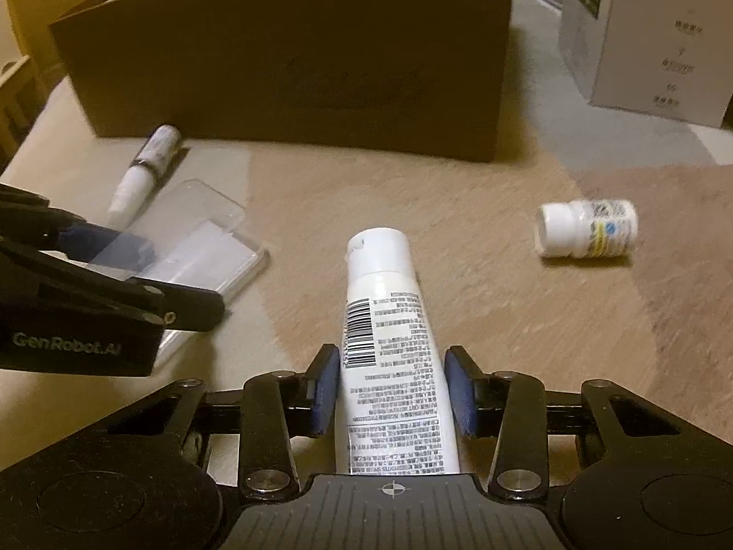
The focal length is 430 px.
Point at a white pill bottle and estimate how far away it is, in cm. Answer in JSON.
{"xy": [585, 227], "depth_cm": 18.0}
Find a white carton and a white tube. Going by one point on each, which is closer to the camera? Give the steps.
White carton: pixel (663, 6), depth: about 21.9 cm
White tube: pixel (388, 344), depth: about 12.9 cm
Depths: 12.9 < 21.9
Answer: white tube
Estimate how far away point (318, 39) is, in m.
0.208
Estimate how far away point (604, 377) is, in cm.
15.7
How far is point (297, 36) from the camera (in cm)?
20.8
